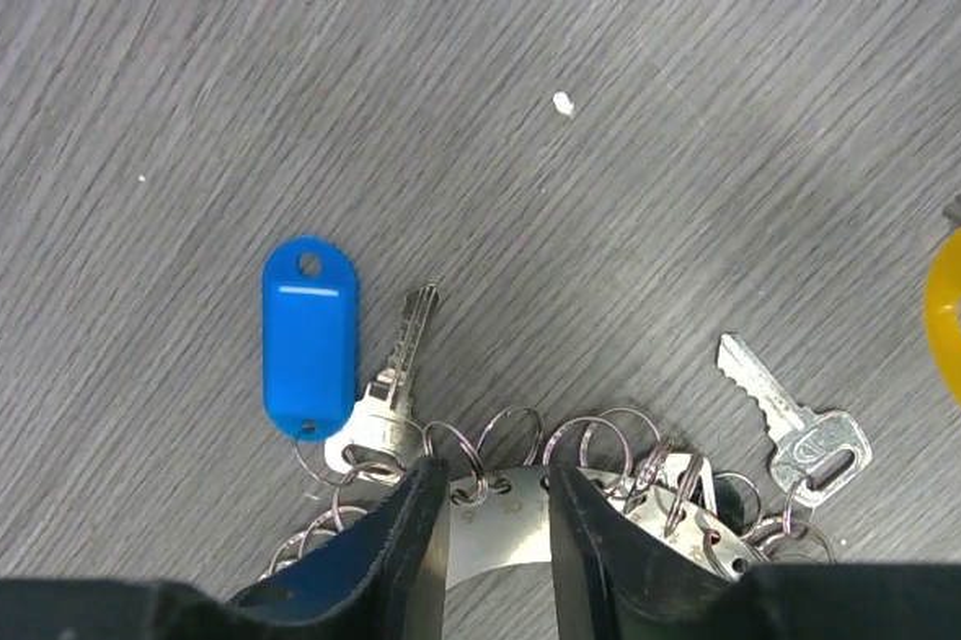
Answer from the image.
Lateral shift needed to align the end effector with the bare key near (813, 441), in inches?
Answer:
Around 3.2 in to the right.
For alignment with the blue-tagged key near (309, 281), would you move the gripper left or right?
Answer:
Left, judging by the image.
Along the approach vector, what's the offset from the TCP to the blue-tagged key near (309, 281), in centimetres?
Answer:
Roughly 3.2 cm ahead of the tips.
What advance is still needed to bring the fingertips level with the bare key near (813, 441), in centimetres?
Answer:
Approx. 1.3 cm.
